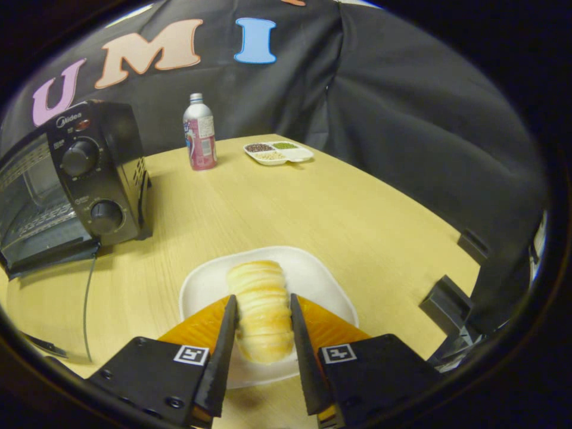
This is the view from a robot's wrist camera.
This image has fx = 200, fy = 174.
Q1. Give me the range from the camera to pixel column 249, row 218. Give it in m. Round it. Tell me briefly.
A1. Depth: 0.25m.

Q2. Could you tell me how far apart the table near column 249, row 208 and the divided snack tray near column 278, row 152 really are in m? Round it. Tell me briefly.
A2. approx 0.23m

Q3. In terms of distance from the camera, does the bread roll near column 259, row 307 exceed the bottle near column 199, row 131? Answer yes or no.
A3. no

